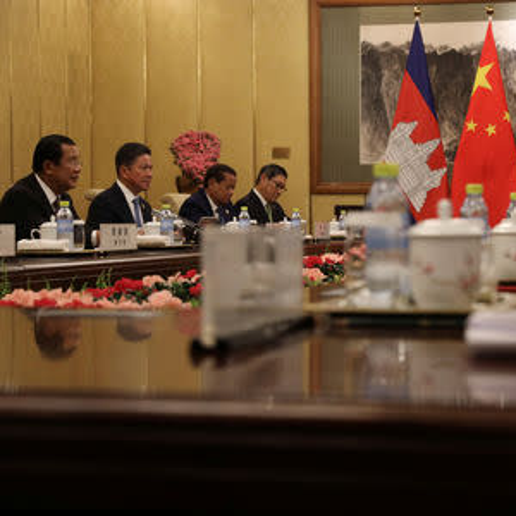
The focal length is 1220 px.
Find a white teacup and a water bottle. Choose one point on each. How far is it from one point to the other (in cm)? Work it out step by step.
White teacup: pixel (444, 260), depth ≈ 163.4 cm
Water bottle: pixel (386, 236), depth ≈ 171.2 cm
Offset across the image ≈ 8.5 cm
Depth offset = 171.2 − 163.4 = 7.8 cm
Straight-line distance = √(offset across the image² + depth offset²) = √(8.5² + 7.8²) = 11.5 cm
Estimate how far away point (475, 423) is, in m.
1.12
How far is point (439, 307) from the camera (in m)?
1.64
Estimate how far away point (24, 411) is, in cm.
117.4
